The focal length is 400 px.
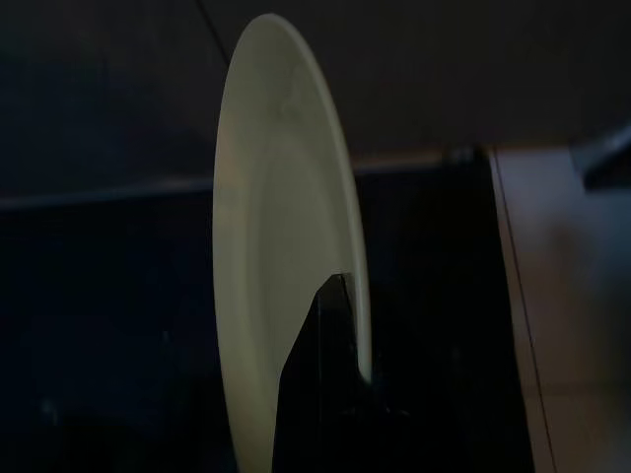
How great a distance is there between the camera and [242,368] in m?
0.21

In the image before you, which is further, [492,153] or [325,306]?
[492,153]

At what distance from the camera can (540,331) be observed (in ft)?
2.02

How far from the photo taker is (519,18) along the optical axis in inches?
13.44

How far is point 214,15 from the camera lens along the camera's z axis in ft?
1.05

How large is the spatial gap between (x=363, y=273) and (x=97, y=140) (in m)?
0.52

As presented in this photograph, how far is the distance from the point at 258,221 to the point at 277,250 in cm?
3.0

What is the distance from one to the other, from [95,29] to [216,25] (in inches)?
3.98

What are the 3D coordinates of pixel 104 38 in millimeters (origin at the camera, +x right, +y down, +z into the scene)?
(-181, -165, 340)

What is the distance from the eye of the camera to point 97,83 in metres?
0.39

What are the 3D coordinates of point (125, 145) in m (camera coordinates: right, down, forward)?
(-0.243, -0.109, 0.509)

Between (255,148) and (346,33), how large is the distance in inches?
8.27

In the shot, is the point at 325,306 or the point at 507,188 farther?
the point at 507,188

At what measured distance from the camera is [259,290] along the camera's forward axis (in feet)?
0.69

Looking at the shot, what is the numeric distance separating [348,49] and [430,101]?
13.2 centimetres

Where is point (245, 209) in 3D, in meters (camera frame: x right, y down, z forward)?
(-0.038, -0.011, 0.218)

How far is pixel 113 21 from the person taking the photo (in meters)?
0.32

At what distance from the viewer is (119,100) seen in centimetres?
41.9

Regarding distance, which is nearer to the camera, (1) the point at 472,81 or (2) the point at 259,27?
(2) the point at 259,27

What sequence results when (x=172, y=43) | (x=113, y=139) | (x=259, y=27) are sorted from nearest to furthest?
(x=259, y=27) → (x=172, y=43) → (x=113, y=139)

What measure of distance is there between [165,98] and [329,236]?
1.173 ft

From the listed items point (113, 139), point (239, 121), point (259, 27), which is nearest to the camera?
point (259, 27)

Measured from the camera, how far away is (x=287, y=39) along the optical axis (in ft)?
0.37
